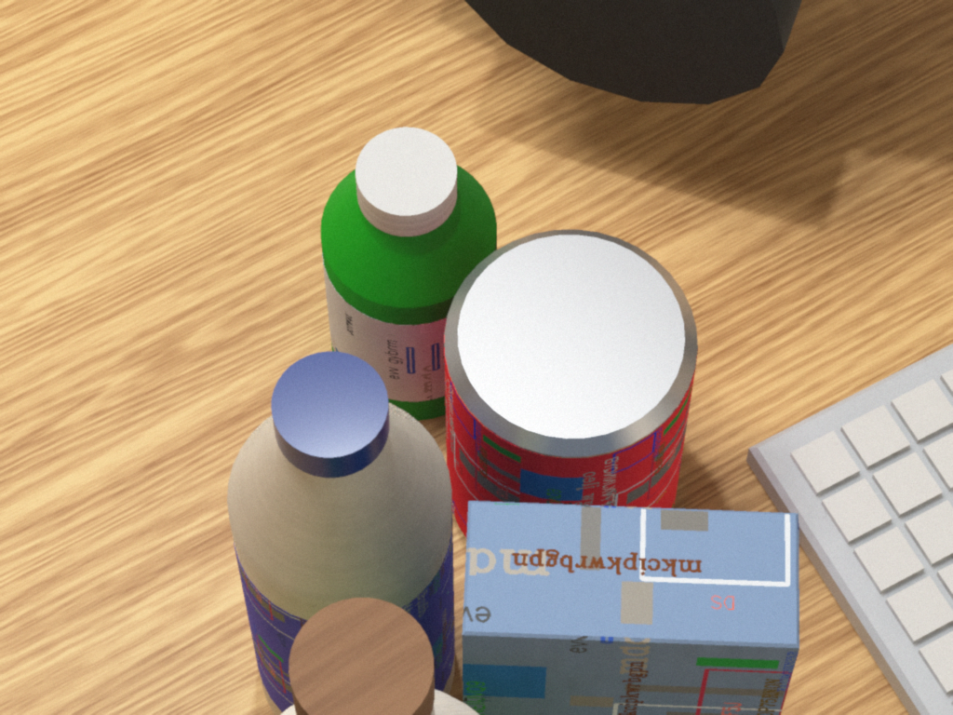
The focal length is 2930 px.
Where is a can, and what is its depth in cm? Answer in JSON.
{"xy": [568, 375], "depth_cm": 84.5}
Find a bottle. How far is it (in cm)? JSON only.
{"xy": [402, 260], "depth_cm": 87.7}
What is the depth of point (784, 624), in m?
0.75
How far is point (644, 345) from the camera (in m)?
0.85
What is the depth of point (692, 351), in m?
0.85
